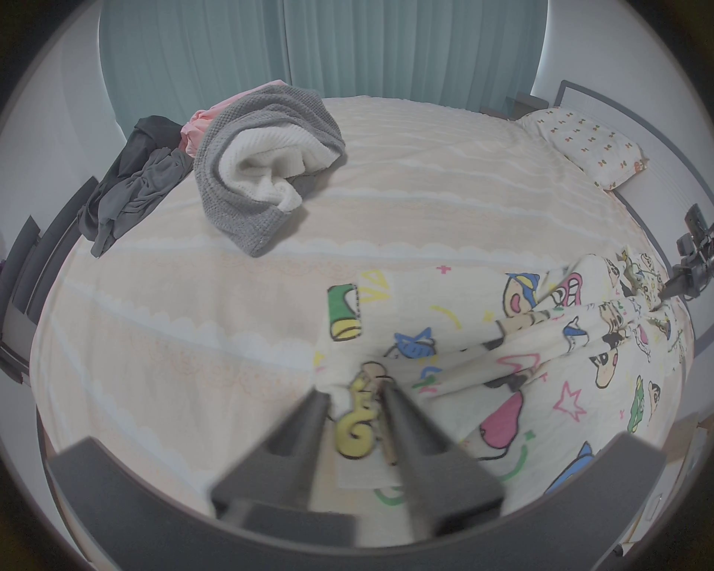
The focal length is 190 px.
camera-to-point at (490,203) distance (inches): 6.4
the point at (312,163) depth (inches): 6.4
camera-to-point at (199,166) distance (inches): 5.0
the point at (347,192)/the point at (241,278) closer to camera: point at (241,278)
